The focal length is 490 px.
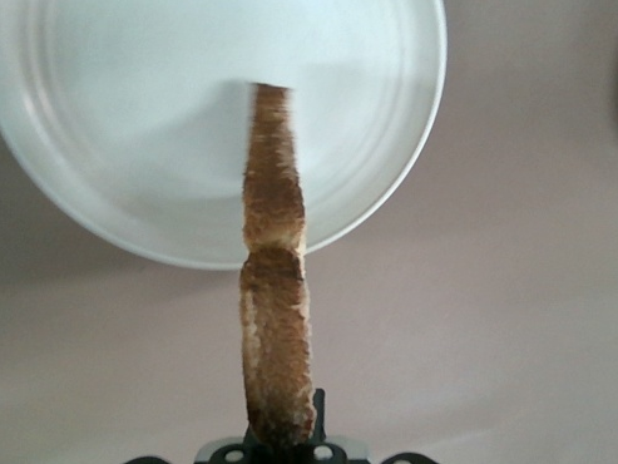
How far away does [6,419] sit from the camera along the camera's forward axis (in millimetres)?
340

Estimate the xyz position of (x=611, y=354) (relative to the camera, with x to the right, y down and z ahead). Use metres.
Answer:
(0.282, 0.114, 0.441)

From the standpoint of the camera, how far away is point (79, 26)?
0.672 ft

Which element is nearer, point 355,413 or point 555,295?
point 555,295

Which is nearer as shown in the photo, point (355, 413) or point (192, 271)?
point (192, 271)

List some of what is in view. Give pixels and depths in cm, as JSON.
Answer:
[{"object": "beige plate", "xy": [105, 116], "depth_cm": 22.4}]

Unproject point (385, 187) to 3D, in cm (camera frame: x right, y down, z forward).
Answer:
(4.2, -2.5, 26.8)

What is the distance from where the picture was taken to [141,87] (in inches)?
8.66

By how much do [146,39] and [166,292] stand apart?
0.155 m

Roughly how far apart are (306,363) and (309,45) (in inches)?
6.20

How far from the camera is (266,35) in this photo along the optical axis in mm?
218

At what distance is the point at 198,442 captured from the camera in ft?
1.299

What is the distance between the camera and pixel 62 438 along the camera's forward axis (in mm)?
362

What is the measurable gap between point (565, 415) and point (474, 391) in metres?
0.136

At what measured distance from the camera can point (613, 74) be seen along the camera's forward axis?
27.7cm

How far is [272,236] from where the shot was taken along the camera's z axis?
0.129 meters

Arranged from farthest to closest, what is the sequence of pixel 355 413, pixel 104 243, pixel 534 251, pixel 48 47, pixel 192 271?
1. pixel 355 413
2. pixel 534 251
3. pixel 192 271
4. pixel 104 243
5. pixel 48 47

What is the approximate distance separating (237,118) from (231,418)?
255 millimetres
